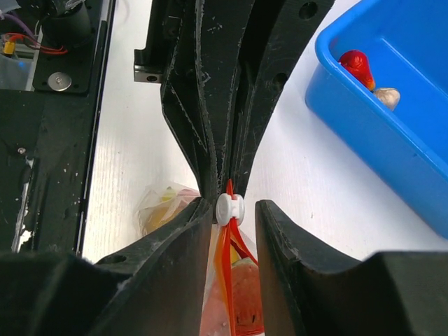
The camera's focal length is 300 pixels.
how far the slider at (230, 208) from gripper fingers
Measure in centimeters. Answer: ~0.4 cm
